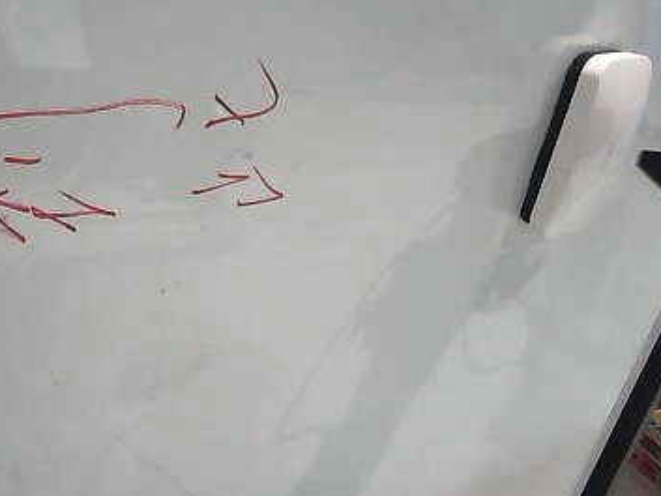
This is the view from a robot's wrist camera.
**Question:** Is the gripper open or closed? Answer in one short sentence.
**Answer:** It can't be told from this photo, because the gripper's jaws aren't clearly in view.

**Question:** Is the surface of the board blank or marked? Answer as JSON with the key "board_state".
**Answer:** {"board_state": "marked"}

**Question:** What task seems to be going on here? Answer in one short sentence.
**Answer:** The robot seems to be about to wipe red marks off a whiteboard with an eraser.

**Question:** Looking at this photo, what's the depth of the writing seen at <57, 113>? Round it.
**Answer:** 34 cm

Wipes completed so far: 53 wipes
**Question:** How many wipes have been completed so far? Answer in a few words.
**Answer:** 53 wipes

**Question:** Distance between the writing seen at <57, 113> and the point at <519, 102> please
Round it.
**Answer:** 30 cm

